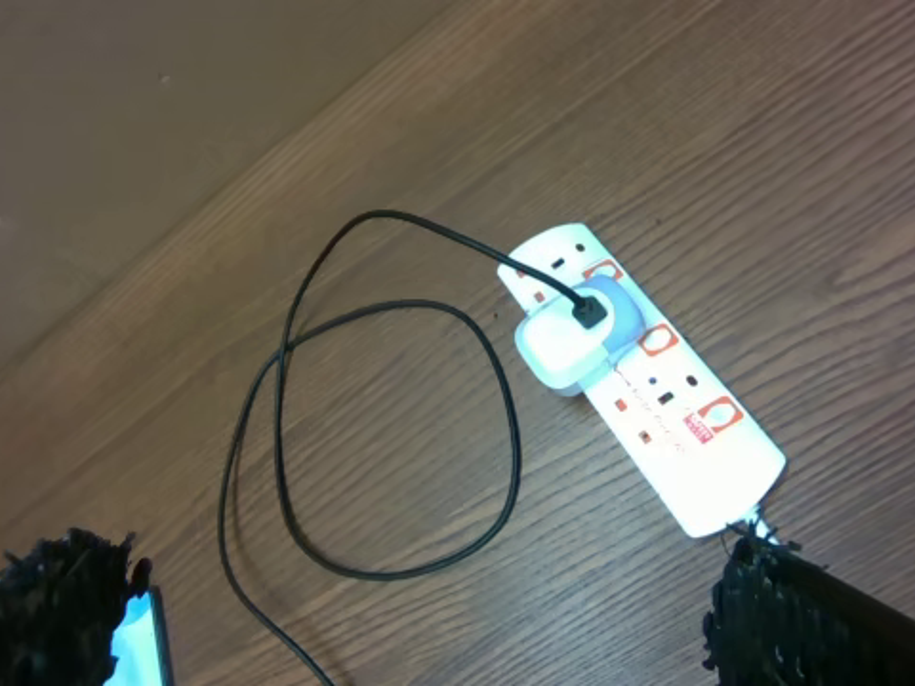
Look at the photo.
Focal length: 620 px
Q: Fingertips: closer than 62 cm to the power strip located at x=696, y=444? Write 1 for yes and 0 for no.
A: 1
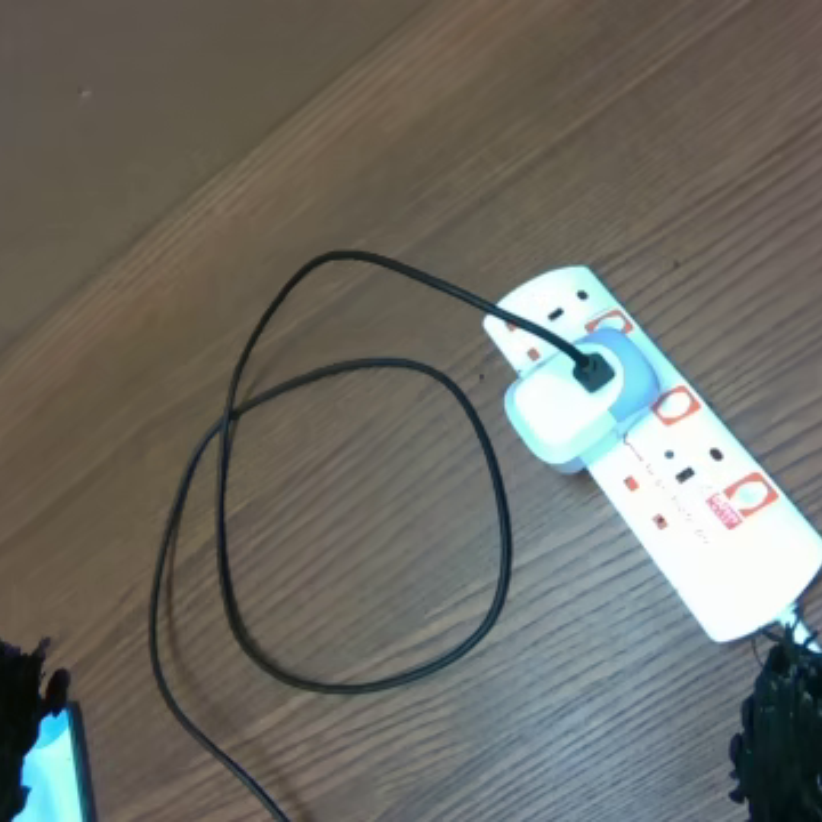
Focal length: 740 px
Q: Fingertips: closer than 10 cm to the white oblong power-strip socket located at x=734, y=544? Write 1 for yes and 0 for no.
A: 0
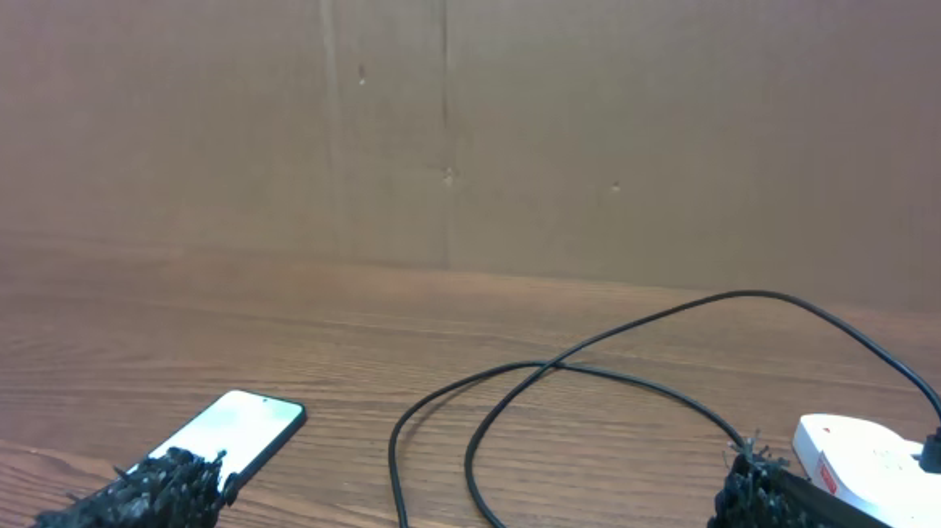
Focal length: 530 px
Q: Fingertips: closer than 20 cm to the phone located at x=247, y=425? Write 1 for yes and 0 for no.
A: 0
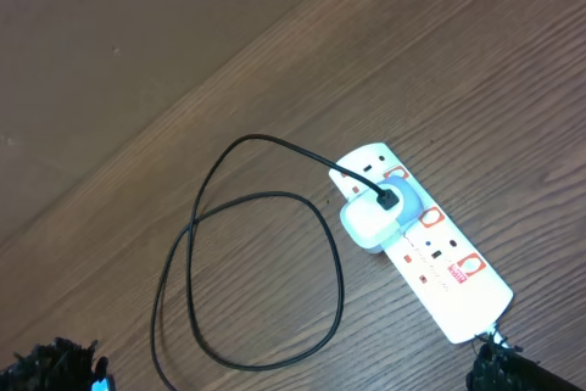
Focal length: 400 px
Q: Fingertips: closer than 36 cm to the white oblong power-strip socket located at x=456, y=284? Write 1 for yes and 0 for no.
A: 1
